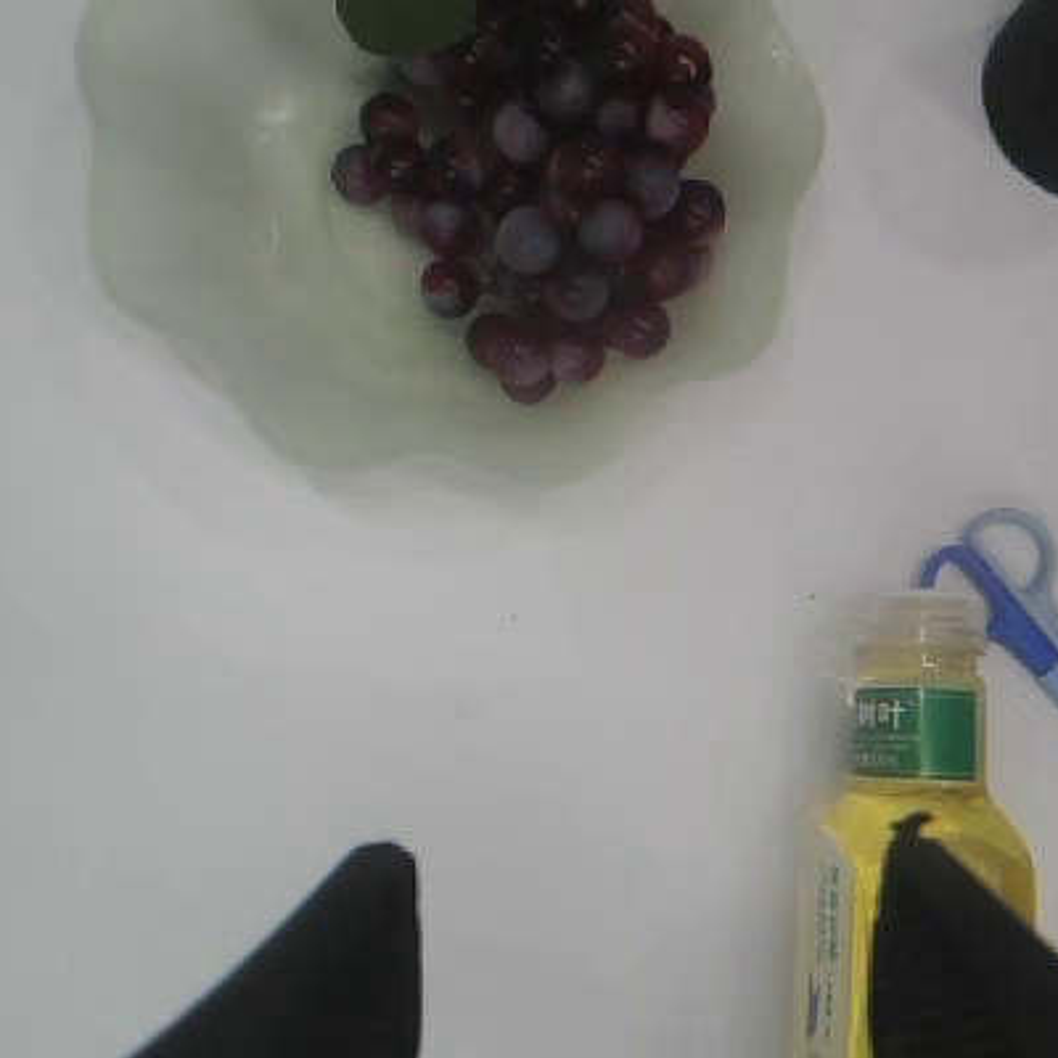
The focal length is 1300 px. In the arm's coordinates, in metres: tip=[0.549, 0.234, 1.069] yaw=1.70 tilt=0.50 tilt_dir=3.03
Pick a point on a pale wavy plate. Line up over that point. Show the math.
Pale wavy plate: at (228, 239)
Where the gripper would land: (511, 794)
Offset right in the picture ~ -0.093 m
Offset up in the picture ~ 0.174 m
Picture right, in the arm's axes = (cos(yaw), sin(yaw)) = (cos(1.70), sin(1.70)) = (-0.129, 0.992)
Picture up, in the arm's axes = (-sin(yaw), cos(yaw)) = (-0.992, -0.129)
Move = offset right * picture right + offset up * picture up = -0.093 * (-0.129, 0.992) + 0.174 * (-0.992, -0.129) = (-0.161, -0.115) m
Goal = tip + move = (0.549, 0.234) + (-0.161, -0.115) = (0.388, 0.119) m
Distance to move = sqrt((-0.161)**2 + (-0.115)**2) = 0.198 m
Lined up to begin with (within 0.02 m)? 0.198 >= 0.02, so no
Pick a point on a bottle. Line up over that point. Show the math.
Bottle: at (916, 760)
Where the gripper would land: (511, 794)
Offset right in the picture ~ 0.120 m
Offset up in the picture ~ 0.013 m
Picture right, in the arm's axes = (cos(yaw), sin(yaw)) = (cos(1.70), sin(1.70)) = (-0.129, 0.992)
Picture up, in the arm's axes = (-sin(yaw), cos(yaw)) = (-0.992, -0.129)
Move = offset right * picture right + offset up * picture up = 0.120 * (-0.129, 0.992) + 0.013 * (-0.992, -0.129) = (-0.028, 0.117) m
Goal = tip + move = (0.549, 0.234) + (-0.028, 0.117) = (0.521, 0.351) m
Distance to move = sqrt((-0.028)**2 + 0.117**2) = 0.120 m
Lined up to begin with (within 0.02 m)? 0.120 >= 0.02, so no
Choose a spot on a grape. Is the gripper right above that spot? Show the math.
Grape: at (609, 231)
Where the gripper would land: (511, 794)
Offset right in the picture ~ 0.021 m
Offset up in the picture ~ 0.160 m
Picture right, in the arm's axes = (cos(yaw), sin(yaw)) = (cos(1.70), sin(1.70)) = (-0.129, 0.992)
Picture up, in the arm's axes = (-sin(yaw), cos(yaw)) = (-0.992, -0.129)
Move = offset right * picture right + offset up * picture up = 0.021 * (-0.129, 0.992) + 0.160 * (-0.992, -0.129) = (-0.161, 0.000) m
Goal = tip + move = (0.549, 0.234) + (-0.161, 0.000) = (0.388, 0.234) m
Distance to move = sqrt((-0.161)**2 + 0.000**2) = 0.161 m
Lined up (within 0.02 m)? 0.161 >= 0.02, so no
